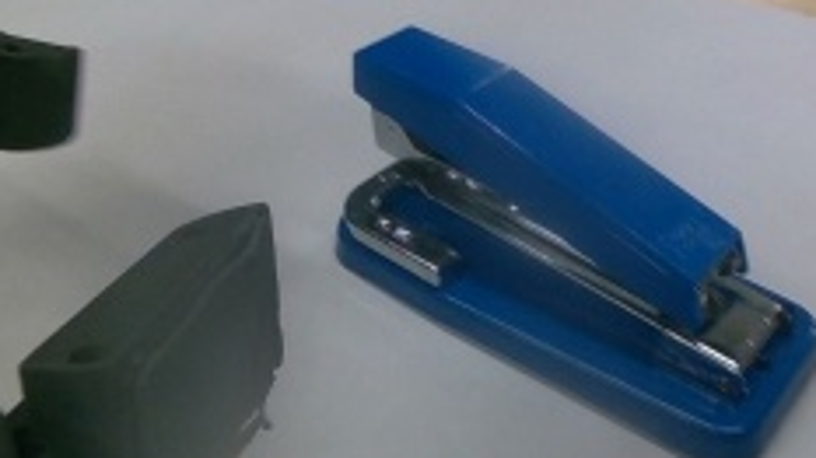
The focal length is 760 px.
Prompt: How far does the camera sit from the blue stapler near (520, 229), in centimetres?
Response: 19.4 centimetres

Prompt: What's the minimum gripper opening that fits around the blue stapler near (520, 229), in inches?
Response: 2.3 inches

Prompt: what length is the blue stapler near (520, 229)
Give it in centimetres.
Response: 12.8 centimetres

